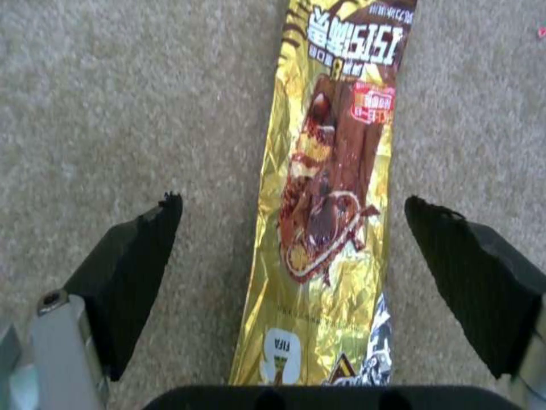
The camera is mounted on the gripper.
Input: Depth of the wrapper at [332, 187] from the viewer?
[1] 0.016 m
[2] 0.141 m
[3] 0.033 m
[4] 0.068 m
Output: 2
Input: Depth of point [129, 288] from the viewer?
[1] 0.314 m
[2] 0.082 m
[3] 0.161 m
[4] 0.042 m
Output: 2
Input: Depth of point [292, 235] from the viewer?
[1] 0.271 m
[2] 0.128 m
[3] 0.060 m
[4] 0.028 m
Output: 2
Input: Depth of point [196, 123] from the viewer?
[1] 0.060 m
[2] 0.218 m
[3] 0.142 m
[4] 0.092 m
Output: 3
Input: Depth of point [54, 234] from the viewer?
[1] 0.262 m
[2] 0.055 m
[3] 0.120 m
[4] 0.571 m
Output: 3
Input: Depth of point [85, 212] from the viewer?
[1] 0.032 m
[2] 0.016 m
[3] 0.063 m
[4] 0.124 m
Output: 4
